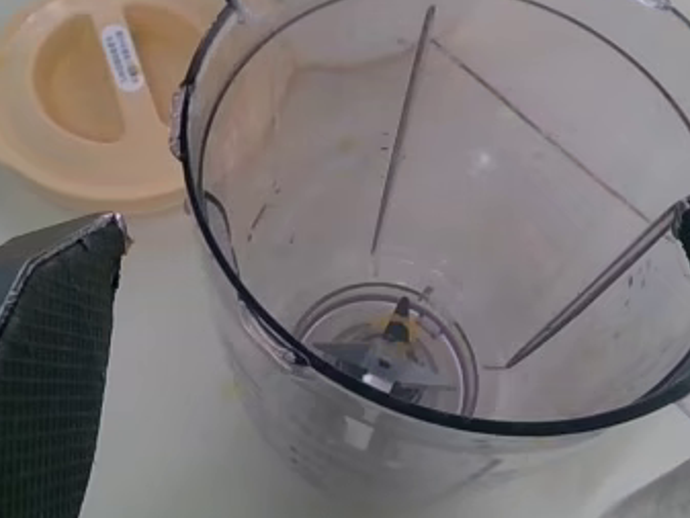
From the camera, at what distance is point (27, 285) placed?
0.072 metres

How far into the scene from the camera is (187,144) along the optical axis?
14.8 cm

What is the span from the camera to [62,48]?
350mm

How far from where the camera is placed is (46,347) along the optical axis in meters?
0.074

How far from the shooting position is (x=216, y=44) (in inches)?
6.30

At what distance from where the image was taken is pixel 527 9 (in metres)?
0.196

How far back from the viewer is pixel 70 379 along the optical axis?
0.080 metres
